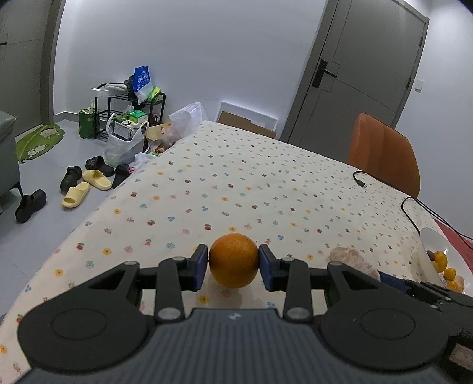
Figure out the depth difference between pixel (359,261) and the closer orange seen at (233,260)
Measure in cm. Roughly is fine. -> 8 cm
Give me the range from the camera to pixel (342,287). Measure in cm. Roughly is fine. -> 7 cm
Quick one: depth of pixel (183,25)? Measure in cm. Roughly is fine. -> 132 cm
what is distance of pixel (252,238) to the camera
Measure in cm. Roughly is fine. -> 23 cm
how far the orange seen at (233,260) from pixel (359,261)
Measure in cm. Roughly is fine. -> 17 cm
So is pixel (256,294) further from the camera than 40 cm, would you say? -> no
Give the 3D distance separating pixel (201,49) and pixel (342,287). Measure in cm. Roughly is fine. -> 182 cm
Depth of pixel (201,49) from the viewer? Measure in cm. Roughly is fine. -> 142 cm
